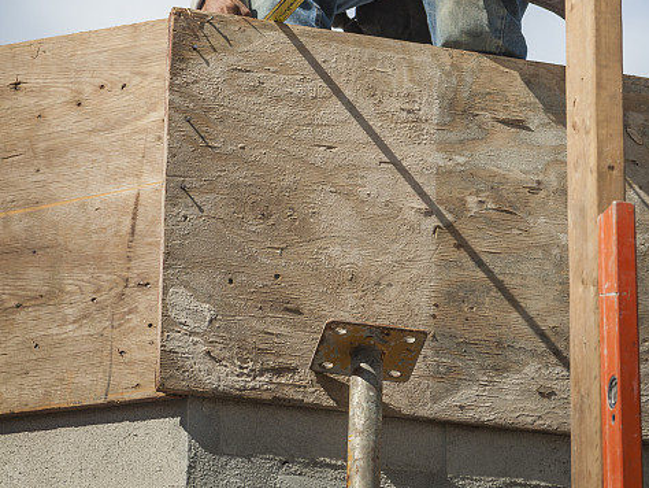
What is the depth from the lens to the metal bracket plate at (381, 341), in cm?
584.8
